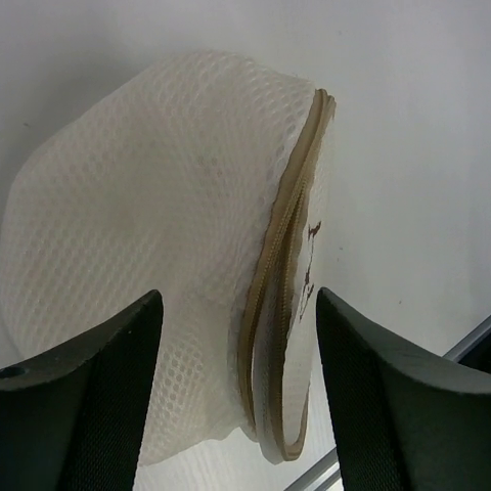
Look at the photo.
> What's the spacing between the jaw tips and the tan zip at pixel column 280, row 248 (centimeters)? Format: JSON
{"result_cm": 2.8}
